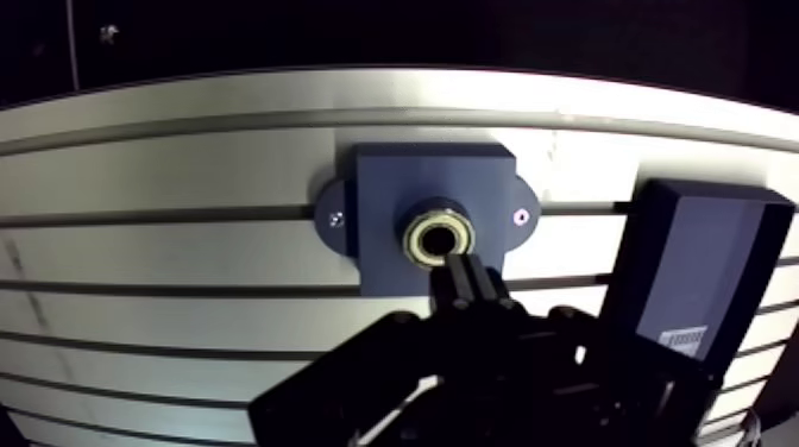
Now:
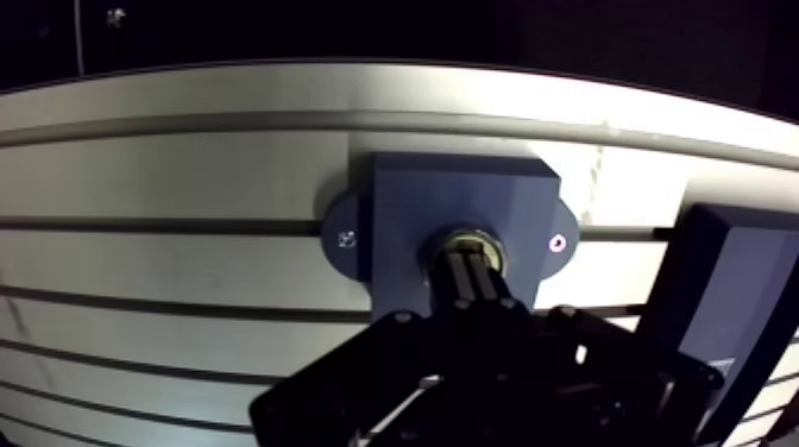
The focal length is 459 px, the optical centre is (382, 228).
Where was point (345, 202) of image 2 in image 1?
[333, 188]
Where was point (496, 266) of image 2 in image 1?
[465, 240]
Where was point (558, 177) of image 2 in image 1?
[514, 157]
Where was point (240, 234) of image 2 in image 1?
[243, 221]
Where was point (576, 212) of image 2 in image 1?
[535, 189]
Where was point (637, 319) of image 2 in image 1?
[605, 288]
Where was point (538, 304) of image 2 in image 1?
[505, 276]
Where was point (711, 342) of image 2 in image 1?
[679, 310]
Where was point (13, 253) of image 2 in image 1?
[33, 251]
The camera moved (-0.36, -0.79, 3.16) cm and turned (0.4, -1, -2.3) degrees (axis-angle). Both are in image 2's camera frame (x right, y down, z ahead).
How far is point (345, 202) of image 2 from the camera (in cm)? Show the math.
In image 1: (333, 188)
Lens distortion: small
Corrected for the turn = (333, 188) rotated by (-0.4, 1, 2.3) degrees = (343, 190)
Shift in y = 190 - 202 = -12 px
Pixels from centre = 190 - 228 = -38 px
Depth = (focal length × move down - pixels from centre × move ahead) / shift = (459 × (-0.79) - (-38) × 3.16) / (-12) = (-362.61 - (-120.08)) / (-12) = -242.53 / (-12) = 20.2 cm
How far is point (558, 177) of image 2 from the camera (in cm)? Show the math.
In image 1: (514, 157)
Lens distortion: too large to triangulate
Depth by eye ≈ 17.3 cm
